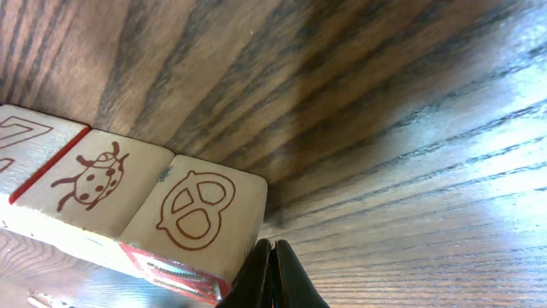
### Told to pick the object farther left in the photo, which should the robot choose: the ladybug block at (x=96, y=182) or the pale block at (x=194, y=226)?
the ladybug block

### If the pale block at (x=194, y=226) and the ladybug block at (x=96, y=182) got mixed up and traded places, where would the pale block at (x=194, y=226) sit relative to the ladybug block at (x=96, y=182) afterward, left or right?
left

